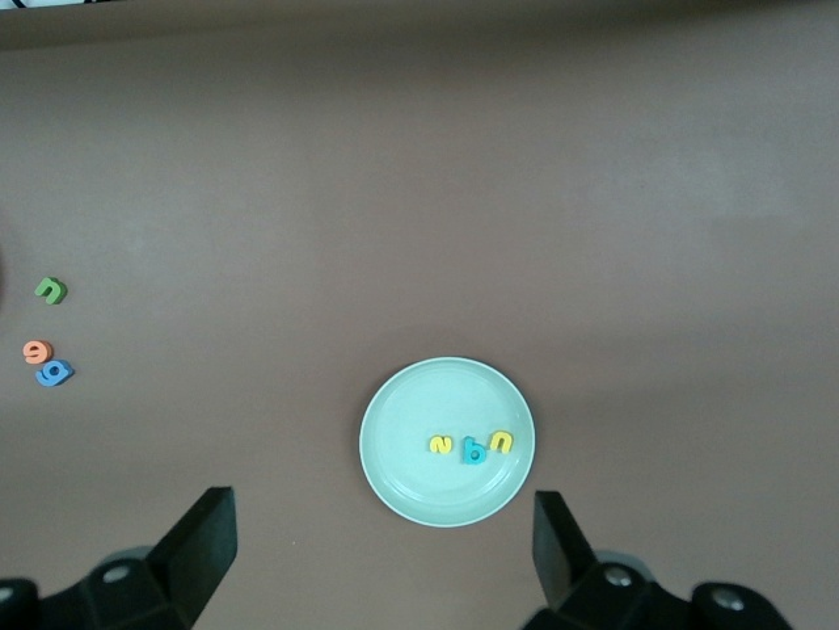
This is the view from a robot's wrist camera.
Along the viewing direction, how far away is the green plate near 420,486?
Around 59.3 cm.
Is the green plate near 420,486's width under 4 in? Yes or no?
No.
